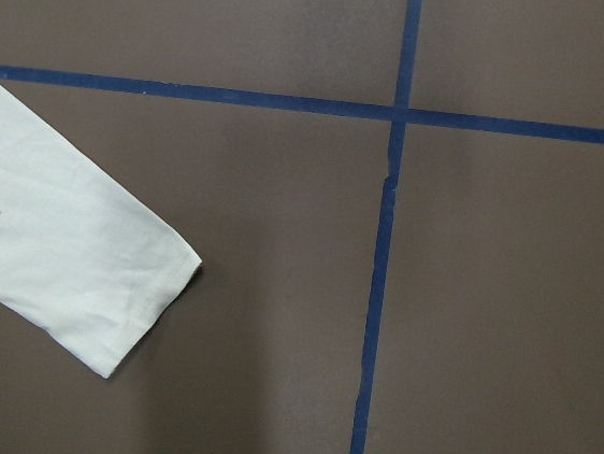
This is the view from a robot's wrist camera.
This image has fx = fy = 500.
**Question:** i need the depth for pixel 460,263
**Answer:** Approximately 355 mm.

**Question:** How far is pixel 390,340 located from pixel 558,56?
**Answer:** 231 mm or so.

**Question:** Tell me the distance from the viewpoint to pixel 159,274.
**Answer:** Approximately 358 mm.

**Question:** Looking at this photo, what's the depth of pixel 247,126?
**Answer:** Pixel 247,126 sits about 358 mm away.

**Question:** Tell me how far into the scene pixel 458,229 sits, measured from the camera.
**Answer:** Roughly 355 mm from the viewpoint.

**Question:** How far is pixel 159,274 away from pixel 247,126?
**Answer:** The distance is about 125 mm.

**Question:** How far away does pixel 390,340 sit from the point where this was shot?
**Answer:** Maybe 359 mm.

